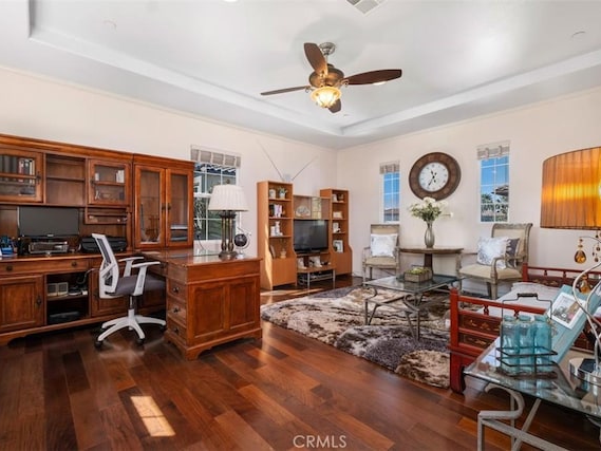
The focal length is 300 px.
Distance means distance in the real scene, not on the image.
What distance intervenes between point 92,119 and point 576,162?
457cm

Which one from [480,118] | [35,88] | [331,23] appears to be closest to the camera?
[331,23]

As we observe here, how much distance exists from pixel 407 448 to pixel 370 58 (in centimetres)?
352

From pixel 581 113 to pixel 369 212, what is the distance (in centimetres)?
340

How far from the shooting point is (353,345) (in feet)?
9.12

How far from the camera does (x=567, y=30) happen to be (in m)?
2.95

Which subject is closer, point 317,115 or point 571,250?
point 571,250

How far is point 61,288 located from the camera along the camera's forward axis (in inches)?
119

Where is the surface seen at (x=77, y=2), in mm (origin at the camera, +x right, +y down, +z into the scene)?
(-1866, -1862, 2407)

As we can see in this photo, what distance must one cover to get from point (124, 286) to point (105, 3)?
8.15ft

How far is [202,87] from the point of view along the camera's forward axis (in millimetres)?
3848

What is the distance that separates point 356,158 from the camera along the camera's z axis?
6620 millimetres

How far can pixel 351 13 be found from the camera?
2.65m

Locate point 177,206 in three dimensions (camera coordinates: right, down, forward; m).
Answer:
(-1.71, -0.26, 4.06)

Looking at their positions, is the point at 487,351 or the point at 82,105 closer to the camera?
the point at 487,351

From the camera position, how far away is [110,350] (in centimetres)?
263

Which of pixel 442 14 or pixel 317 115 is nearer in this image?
pixel 442 14

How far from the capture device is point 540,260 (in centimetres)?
441

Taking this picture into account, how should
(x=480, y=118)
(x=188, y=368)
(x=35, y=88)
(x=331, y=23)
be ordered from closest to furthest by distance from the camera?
(x=188, y=368), (x=331, y=23), (x=35, y=88), (x=480, y=118)

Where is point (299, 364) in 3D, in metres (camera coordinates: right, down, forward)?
(-0.02, 1.15, 2.46)

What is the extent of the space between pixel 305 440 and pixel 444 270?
14.7 feet

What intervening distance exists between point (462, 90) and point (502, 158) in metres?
1.32

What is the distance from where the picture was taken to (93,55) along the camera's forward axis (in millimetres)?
2999
